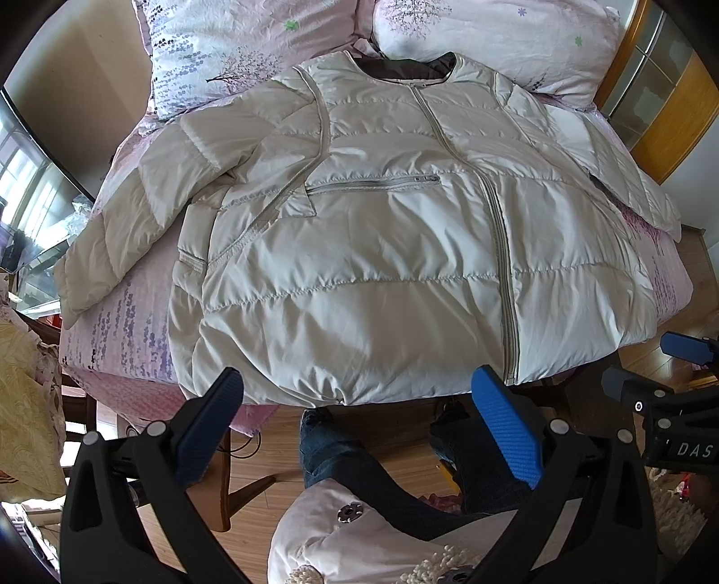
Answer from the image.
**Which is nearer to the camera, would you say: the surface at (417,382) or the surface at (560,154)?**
The surface at (417,382).

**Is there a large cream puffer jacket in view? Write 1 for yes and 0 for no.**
1

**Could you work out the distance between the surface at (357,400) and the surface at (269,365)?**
6.7 cm.

